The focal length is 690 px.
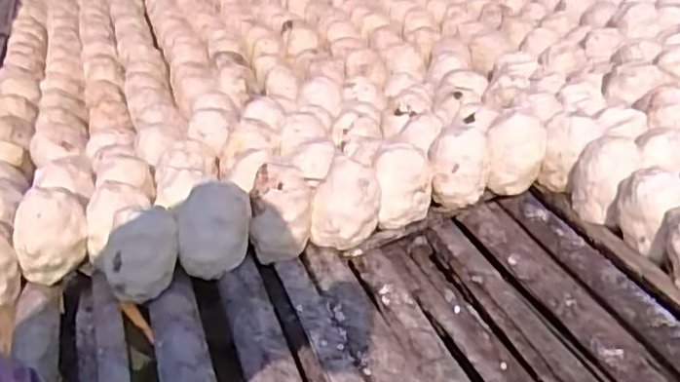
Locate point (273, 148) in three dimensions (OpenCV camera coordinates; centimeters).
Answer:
(-8.6, -5.5, 88.9)

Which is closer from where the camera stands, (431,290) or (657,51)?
(431,290)

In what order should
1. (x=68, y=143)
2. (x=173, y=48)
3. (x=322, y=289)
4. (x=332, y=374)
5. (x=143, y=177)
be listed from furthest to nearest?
(x=173, y=48) > (x=68, y=143) > (x=143, y=177) > (x=322, y=289) > (x=332, y=374)

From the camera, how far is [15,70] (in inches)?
46.11

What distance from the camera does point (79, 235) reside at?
2.493 ft

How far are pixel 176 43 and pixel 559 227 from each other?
0.70 metres

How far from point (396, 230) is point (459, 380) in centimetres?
23.9

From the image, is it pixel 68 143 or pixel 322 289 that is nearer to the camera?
pixel 322 289

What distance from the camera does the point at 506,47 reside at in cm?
110.9

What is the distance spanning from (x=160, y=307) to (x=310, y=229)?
0.623ft

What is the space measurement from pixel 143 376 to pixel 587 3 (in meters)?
0.97

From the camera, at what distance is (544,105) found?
90.7 cm

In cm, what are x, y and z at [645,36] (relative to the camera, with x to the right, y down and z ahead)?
(47.1, -23.8, 105.9)

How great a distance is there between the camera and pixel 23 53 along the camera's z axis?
124.8 centimetres

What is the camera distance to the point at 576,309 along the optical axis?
71.4 centimetres

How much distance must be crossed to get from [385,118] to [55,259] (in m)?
0.47

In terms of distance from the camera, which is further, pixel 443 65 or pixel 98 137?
pixel 443 65

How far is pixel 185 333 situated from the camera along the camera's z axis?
2.314ft

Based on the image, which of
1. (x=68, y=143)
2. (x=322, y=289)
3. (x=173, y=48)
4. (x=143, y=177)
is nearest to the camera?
(x=322, y=289)

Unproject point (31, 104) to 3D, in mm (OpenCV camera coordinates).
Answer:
(-483, -135, 1077)

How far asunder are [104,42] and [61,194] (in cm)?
60.0

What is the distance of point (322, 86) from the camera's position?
40.32 inches

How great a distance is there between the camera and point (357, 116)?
3.180 feet
